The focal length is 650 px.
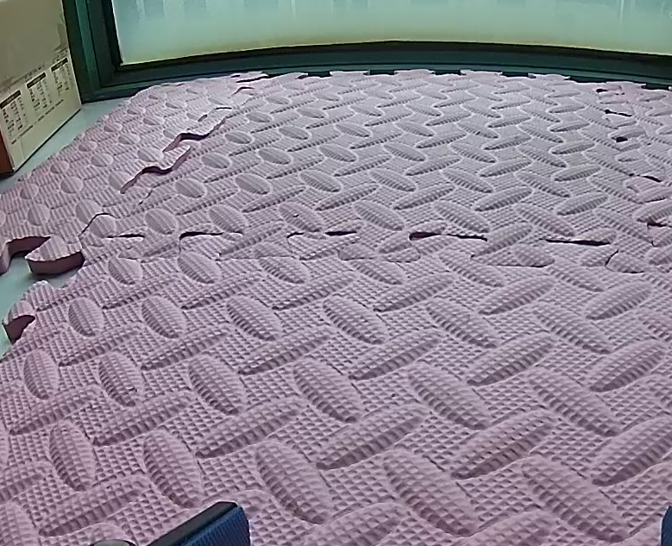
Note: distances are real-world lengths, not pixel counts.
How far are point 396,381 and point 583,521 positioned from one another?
7.7 cm

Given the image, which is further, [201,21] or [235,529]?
[201,21]

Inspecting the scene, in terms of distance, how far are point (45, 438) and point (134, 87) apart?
0.481 metres

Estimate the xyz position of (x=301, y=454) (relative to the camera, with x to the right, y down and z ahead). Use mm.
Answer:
(-11, 52, 180)

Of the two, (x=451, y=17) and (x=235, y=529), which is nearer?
(x=235, y=529)

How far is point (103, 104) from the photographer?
0.605 metres

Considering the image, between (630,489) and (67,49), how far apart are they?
624mm

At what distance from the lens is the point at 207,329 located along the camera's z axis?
0.238 metres

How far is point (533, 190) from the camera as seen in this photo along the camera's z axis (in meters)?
0.308

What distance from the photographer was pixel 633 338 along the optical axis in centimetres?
20.5

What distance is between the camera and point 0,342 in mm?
270

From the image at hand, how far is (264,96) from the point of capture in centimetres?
49.7

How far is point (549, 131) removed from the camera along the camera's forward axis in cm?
37.5

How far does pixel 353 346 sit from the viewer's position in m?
0.220

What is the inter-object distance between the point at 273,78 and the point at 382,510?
0.459 m

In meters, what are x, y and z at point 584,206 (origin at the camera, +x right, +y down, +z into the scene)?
(0.117, -0.034, 0.290)

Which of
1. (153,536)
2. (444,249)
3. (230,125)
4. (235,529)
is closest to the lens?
(235,529)

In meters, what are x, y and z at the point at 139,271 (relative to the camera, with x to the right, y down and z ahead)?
(-0.091, -0.002, 0.286)

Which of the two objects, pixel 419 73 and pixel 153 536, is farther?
pixel 419 73

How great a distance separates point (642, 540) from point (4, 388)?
0.228 metres

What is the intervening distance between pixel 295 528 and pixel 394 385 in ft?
0.200

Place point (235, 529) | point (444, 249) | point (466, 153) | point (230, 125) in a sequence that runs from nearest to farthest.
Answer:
point (235, 529) < point (444, 249) < point (466, 153) < point (230, 125)

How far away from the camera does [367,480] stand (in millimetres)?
169
